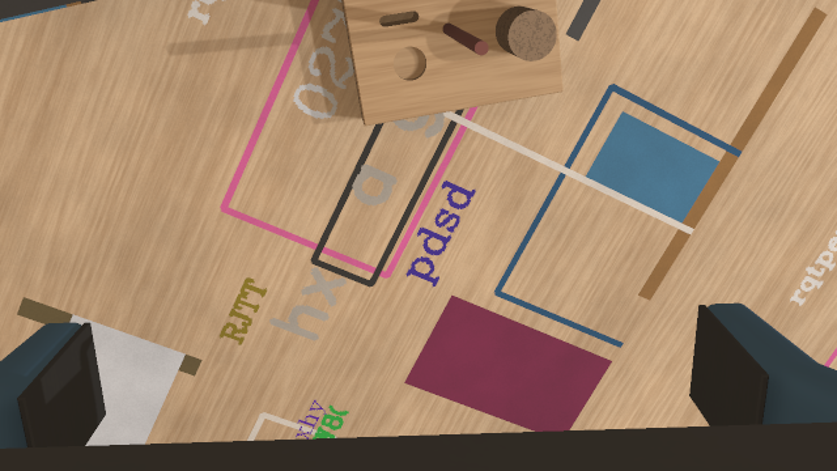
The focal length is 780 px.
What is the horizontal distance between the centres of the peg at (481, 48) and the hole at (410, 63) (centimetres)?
Roughly 2.0 centimetres.

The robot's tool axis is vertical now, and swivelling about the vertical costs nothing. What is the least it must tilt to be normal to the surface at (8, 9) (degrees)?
Roughly 1°.

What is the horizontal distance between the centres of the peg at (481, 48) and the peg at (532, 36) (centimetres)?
Roughly 2.8 centimetres.

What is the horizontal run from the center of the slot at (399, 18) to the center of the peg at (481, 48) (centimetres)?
Roughly 2.0 centimetres.

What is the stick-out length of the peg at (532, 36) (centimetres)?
Roughly 2.1 centimetres.

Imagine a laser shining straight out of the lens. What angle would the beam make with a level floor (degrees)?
Roughly 68°.

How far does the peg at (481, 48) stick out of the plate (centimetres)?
Roughly 6.3 centimetres.

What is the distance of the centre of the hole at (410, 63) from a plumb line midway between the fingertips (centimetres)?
Roughly 3.1 centimetres.

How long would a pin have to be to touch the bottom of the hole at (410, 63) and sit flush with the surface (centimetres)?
Roughly 0.3 centimetres.

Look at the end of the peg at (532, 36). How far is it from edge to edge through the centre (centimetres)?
Roughly 1.8 centimetres.

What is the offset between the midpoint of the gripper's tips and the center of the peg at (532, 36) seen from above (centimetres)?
Roughly 7.5 centimetres.

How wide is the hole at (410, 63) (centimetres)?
Roughly 1.3 centimetres.

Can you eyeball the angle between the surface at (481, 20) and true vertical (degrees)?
Roughly 90°.

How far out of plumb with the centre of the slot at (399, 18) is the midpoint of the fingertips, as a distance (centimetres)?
Roughly 3.9 centimetres.

